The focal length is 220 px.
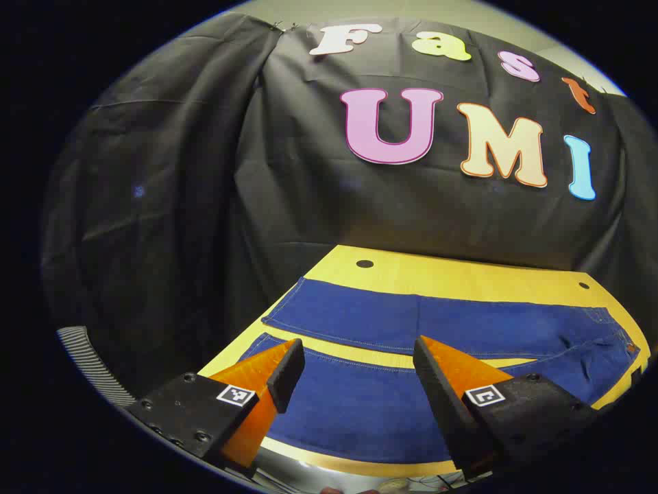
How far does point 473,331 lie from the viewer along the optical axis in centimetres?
32.6

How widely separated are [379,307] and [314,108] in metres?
0.790

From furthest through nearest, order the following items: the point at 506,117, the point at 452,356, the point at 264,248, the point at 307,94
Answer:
the point at 264,248 → the point at 307,94 → the point at 506,117 → the point at 452,356

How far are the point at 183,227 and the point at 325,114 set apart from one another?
2.241 ft

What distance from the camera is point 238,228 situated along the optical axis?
874 mm

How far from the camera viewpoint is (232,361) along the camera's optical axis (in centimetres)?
28.9

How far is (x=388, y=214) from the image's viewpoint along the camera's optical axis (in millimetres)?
716

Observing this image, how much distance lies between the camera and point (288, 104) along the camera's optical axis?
2.270 ft

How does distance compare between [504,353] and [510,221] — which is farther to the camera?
[510,221]

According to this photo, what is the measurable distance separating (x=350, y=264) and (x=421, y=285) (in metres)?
0.234

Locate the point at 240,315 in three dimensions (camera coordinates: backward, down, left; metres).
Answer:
(-0.858, 0.328, 0.395)

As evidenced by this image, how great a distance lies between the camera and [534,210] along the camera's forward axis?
51.5 cm

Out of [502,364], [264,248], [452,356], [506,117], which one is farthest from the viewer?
[264,248]

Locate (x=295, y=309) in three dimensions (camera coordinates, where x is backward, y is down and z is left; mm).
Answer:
(-446, 150, 74)

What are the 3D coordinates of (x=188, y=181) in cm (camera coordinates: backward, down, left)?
(-66.2, -27.2, 53.1)

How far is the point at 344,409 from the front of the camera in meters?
0.206

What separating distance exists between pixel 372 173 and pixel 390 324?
537 mm

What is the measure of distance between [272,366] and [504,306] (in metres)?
0.530

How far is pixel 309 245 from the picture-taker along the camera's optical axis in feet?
2.846

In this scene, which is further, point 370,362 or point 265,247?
point 265,247

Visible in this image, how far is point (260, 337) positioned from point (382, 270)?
0.419m

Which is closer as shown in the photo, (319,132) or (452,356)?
(452,356)

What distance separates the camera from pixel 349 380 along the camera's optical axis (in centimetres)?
26.0
